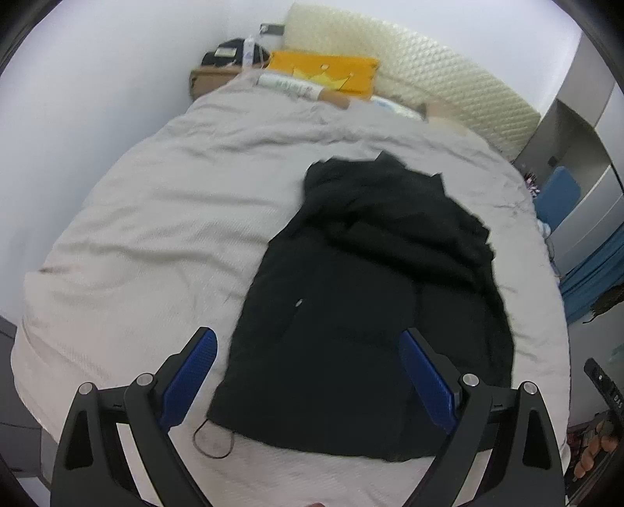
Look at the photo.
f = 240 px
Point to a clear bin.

not in view

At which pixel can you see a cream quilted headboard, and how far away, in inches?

(x=429, y=70), 40 in

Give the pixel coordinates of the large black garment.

(x=362, y=296)

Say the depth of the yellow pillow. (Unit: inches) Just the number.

43

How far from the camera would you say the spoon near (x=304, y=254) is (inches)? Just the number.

not in this picture

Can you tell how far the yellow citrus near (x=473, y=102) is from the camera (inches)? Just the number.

not in the image

